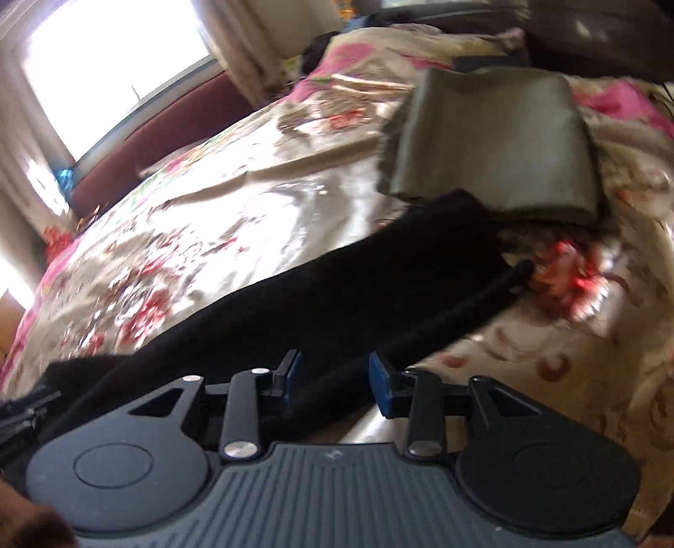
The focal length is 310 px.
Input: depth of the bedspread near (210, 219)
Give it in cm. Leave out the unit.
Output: 49.7
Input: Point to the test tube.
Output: Not found.
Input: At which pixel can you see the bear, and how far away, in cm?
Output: Can't see any bear.
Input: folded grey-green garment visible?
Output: Yep.
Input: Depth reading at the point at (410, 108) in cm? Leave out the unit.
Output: 26.6
